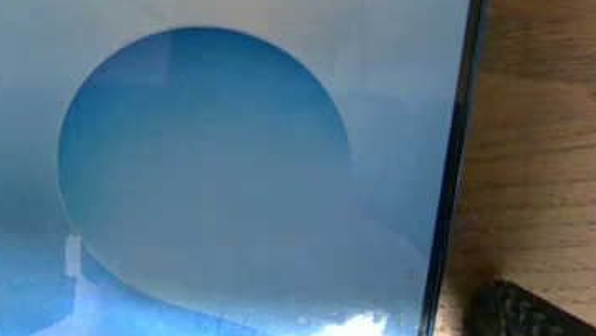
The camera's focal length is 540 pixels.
the spot at pixel <171, 4> distance from viewpoint (centimeters): 7
the spot at pixel <360, 164> distance from viewpoint (centimeters): 8
the spot at pixel <307, 328> distance from viewpoint (centimeters): 9
